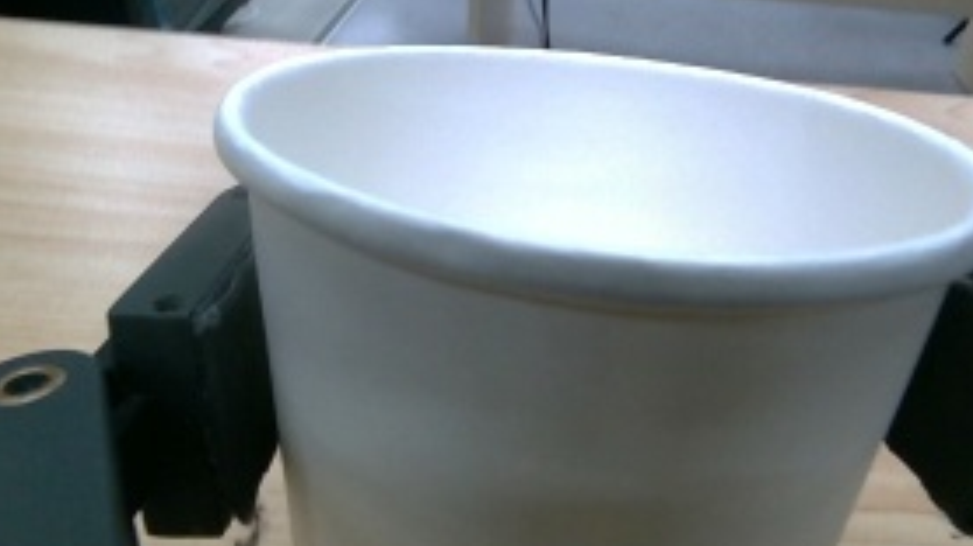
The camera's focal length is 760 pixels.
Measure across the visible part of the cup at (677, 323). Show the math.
Actual size ≈ 5.7 cm
Endpoints: (267, 323), (929, 323)
Size in pixels = 929 − 267 = 662 px
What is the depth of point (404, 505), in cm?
6.5
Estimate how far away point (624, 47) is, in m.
1.98
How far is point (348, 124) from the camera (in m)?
0.10
